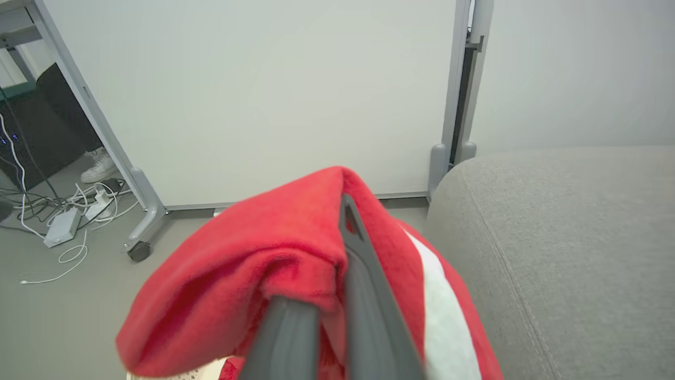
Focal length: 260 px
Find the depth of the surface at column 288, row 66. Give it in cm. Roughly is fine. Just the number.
62

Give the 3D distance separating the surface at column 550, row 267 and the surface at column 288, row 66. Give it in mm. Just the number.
624

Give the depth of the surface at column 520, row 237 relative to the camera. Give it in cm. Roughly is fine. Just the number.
28

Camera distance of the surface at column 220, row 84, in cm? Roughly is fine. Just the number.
66

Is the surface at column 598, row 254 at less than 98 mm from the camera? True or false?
false

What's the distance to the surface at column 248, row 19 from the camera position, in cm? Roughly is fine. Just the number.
57

